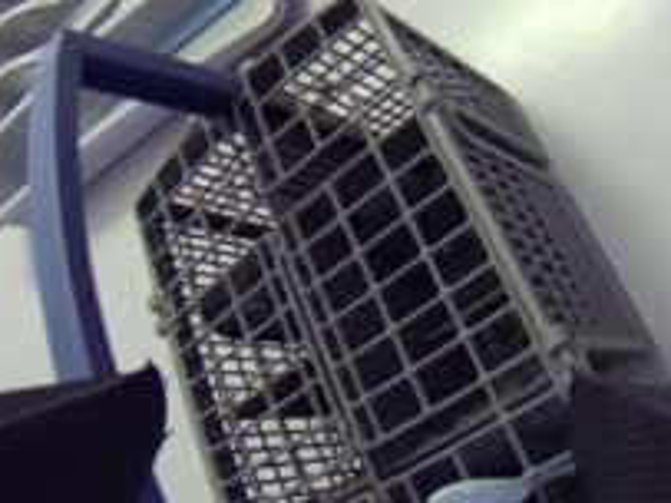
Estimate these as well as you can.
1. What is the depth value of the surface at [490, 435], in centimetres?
20.8
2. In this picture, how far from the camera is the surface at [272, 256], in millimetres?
271
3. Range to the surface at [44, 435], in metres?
0.076
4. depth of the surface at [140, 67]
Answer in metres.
0.255
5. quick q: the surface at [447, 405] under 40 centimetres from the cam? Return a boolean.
True
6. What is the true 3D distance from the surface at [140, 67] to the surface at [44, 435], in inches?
7.9
